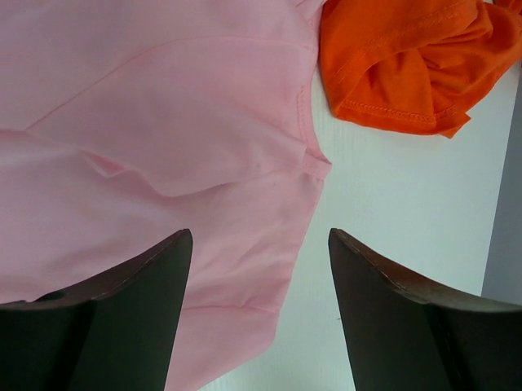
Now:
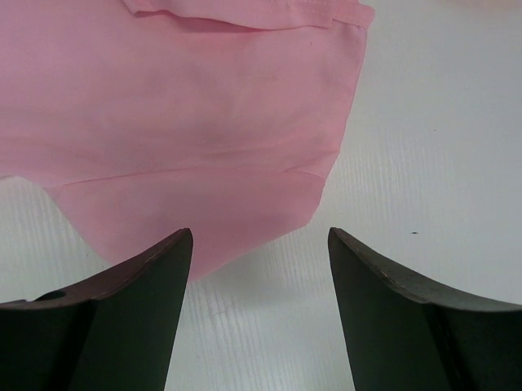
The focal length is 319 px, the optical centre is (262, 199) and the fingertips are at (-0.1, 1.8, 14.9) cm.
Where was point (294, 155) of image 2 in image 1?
[252, 286]
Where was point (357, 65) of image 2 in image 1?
[312, 207]
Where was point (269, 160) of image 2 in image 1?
[230, 291]
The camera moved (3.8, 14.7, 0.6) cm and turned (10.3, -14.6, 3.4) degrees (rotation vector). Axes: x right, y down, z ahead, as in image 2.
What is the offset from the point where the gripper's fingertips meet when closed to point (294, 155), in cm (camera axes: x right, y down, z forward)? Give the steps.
Match in image 1: (252, 286)
Lens distortion: small
With the camera's turn undone = (252, 286) rotated by (-10.3, 14.6, -3.4) degrees = (345, 353)
Shift in y = 353 - 155 = 198 px
Pixels from centre = 353 - 199 = 154 px
Depth = (focal length * move down - pixels from centre * move ahead) / shift = (319 * 14.7 - 154 * 0.6) / 198 = (4689.3 - 92.4) / 198 = 4596.9 / 198 = 23.2 cm
Right of the camera = (x - centre x) * depth / focal length = (294 - 262) * 23.2 / 319 = 2.3 cm
Down from the camera = (y - centre y) * depth / focal length = (155 - 199) * 23.2 / 319 = -3.2 cm
Offset = (right, down, depth) - fingertips = (2.3, -3.2, 23.2) - (-0.1, 1.8, 14.9) = (2.4, -5.0, 8.3) cm
Would closing now pinch that exact spot? no
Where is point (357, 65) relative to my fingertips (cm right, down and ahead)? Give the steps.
Match in image 1: (312, 207)
Lens distortion: small
With the camera's turn undone = (312, 207) rotated by (-10.3, 14.6, -3.4) degrees = (405, 263)
Shift in y = 263 - 65 = 198 px
Pixels from centre = 263 - 199 = 64 px
Depth = (focal length * move down - pixels from centre * move ahead) / shift = (319 * 14.7 - 64 * 0.6) / 198 = (4689.3 - 38.4) / 198 = 4650.9 / 198 = 23.5 cm
Right of the camera ≈ 7.1 cm
Down from the camera ≈ -10.0 cm
Offset = (right, down, depth) - fingertips = (7.1, -10.0, 23.5) - (-0.1, 1.8, 14.9) = (7.2, -11.8, 8.6) cm
Would closing now pinch that exact spot? no
